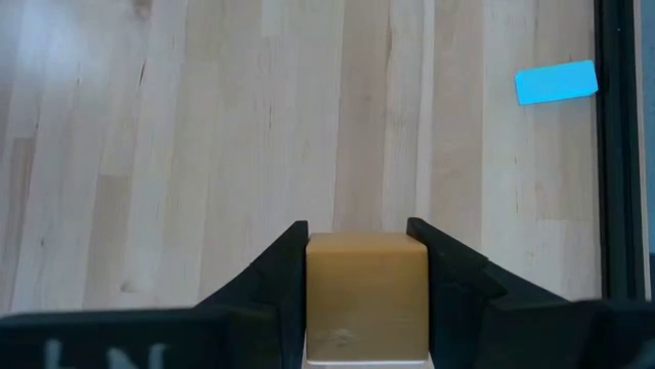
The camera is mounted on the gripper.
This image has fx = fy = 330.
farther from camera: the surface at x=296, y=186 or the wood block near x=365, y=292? the surface at x=296, y=186
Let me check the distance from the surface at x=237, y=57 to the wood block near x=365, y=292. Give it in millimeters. 357 millimetres
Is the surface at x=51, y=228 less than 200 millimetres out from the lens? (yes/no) no
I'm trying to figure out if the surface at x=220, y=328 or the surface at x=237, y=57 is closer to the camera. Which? the surface at x=220, y=328
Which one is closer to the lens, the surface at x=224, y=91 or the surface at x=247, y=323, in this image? the surface at x=247, y=323
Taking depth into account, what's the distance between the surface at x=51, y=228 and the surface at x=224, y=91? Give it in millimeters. 267 millimetres
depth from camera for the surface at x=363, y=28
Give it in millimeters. 353 millimetres
